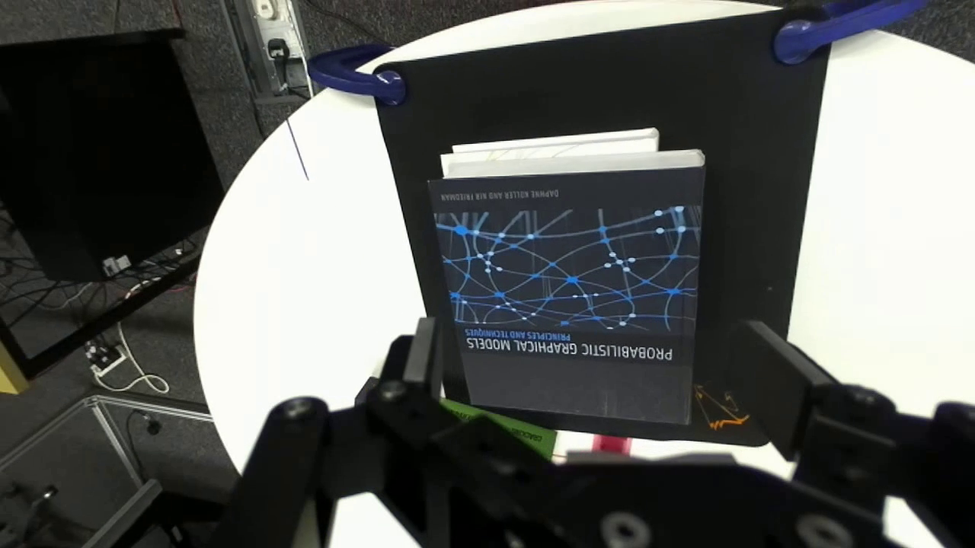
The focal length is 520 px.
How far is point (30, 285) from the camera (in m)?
2.003
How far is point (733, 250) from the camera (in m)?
0.466
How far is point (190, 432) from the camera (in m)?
2.206
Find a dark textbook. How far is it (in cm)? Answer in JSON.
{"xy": [570, 246], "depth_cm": 41.7}
